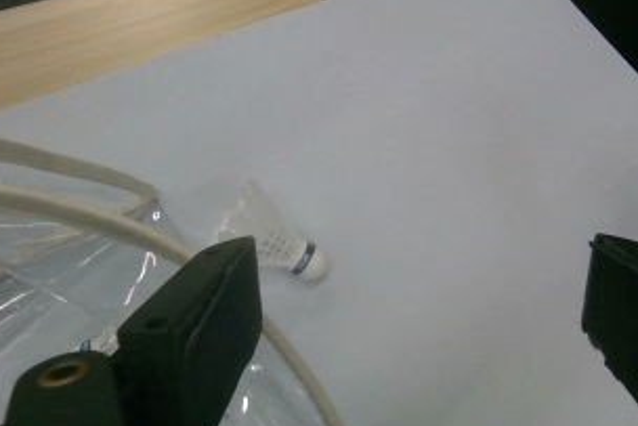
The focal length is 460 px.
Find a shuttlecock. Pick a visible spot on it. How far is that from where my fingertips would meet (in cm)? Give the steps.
Where the fingertips would meet: pixel (417, 265), depth: about 11.4 cm
Shuttlecock: pixel (290, 250), depth: about 32.0 cm
Forward = object depth - fingertip depth = 32.0 - 11.4 = 20.6 cm
Right of the fingertips: about -7.1 cm
Down from the fingertips: about 0.4 cm
Total distance = sqrt(forward^2 + right^2 + down^2) = sqrt(20.6^2 + (-7.1)^2 + 0.4^2) = 21.8 cm
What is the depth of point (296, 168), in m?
0.365
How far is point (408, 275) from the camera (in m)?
0.359
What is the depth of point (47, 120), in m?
0.323
